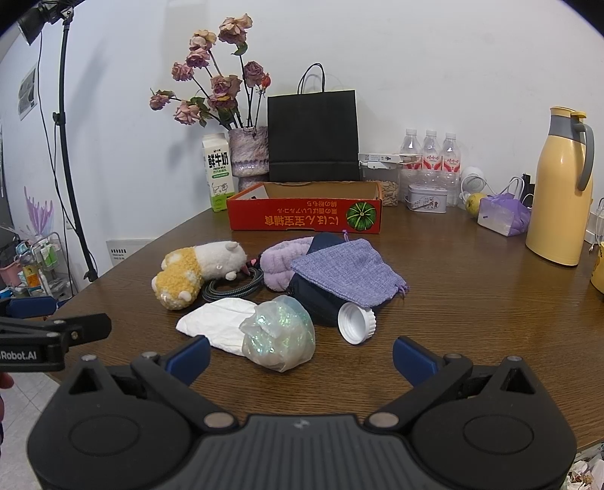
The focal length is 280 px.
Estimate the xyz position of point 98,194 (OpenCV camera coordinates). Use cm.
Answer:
(-100.2, -38.3, 107.4)

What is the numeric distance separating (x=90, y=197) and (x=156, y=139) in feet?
1.86

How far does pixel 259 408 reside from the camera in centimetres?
20.5

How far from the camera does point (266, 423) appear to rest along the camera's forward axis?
0.178 feet

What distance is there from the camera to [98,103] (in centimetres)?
85.4

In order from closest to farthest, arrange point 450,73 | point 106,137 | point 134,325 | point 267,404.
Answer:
point 267,404, point 134,325, point 450,73, point 106,137

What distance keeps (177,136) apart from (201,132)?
10.6 cm

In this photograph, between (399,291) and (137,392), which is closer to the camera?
(137,392)

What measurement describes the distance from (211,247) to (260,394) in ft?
0.70

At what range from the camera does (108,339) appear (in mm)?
281

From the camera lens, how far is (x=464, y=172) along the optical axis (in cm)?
68.3

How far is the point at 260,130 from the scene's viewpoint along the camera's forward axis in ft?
2.33

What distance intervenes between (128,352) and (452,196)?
2.797ft

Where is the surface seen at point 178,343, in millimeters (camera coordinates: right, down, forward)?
(-135, 77, 278)

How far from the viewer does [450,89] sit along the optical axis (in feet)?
2.02

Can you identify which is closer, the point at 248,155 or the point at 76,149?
the point at 248,155

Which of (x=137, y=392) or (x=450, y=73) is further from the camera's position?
(x=450, y=73)

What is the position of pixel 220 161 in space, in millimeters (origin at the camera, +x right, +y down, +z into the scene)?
(-235, -315, 736)

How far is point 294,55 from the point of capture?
674 mm

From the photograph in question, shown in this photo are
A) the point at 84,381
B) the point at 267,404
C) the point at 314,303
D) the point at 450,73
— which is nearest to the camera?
the point at 84,381

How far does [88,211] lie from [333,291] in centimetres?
148.2

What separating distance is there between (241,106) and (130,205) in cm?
67.6

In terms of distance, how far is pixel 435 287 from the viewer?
1.152 feet
